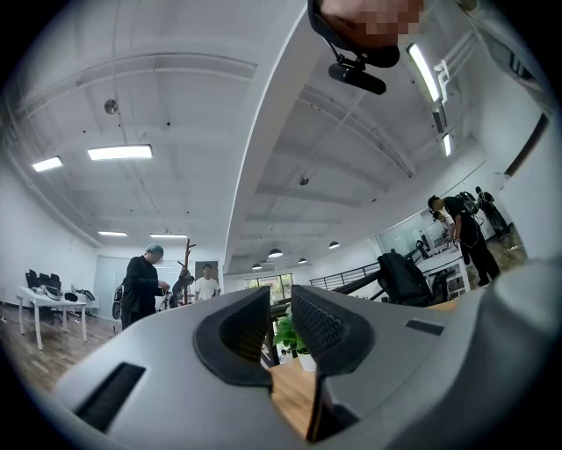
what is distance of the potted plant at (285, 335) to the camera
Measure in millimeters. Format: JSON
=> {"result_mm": 401}
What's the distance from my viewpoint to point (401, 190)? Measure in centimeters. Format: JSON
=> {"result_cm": 447.3}
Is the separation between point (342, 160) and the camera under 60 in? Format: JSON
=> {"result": false}
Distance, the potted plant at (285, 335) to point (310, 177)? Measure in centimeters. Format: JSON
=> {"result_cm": 344.9}
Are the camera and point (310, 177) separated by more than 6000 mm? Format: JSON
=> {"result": false}
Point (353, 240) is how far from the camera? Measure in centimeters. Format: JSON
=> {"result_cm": 657.0}
